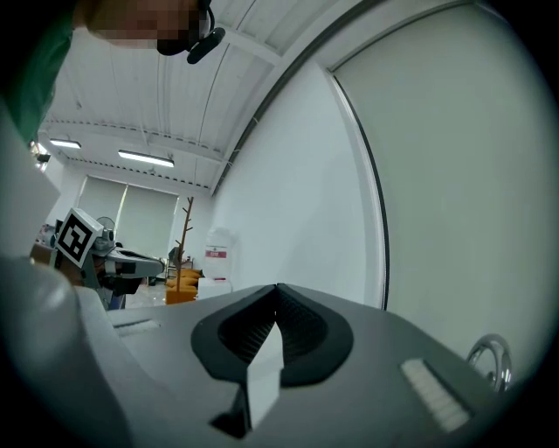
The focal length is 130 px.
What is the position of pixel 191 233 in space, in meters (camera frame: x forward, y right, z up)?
(3.174, -2.321, -0.337)

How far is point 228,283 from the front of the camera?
1.031 metres

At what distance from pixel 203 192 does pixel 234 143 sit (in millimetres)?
2343

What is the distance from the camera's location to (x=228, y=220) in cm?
155.9

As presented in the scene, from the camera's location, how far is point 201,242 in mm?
3241

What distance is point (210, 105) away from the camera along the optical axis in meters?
1.255

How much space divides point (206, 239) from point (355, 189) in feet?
3.864

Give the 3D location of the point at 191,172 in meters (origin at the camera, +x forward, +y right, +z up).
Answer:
(2.769, -2.095, 1.158)

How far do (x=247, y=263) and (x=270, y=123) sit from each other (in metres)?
1.226

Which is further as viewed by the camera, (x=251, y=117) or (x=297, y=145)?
(x=251, y=117)

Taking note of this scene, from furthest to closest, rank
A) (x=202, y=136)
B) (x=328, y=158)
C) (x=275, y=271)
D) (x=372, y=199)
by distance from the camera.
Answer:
(x=202, y=136) > (x=275, y=271) > (x=328, y=158) > (x=372, y=199)

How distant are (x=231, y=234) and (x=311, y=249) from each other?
2.928 ft

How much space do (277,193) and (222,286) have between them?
880 mm

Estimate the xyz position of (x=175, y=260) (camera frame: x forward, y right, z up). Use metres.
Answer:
(1.130, -1.063, -0.409)

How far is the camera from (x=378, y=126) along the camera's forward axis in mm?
427

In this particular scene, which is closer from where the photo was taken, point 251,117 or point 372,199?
point 372,199

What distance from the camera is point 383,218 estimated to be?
15.64 inches

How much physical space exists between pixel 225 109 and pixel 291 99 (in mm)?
1046

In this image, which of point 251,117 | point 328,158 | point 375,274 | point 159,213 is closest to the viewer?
point 375,274

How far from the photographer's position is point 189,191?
10.834 ft

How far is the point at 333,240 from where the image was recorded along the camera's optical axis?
0.393 metres

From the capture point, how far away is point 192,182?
3211mm

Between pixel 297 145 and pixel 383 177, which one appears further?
pixel 297 145
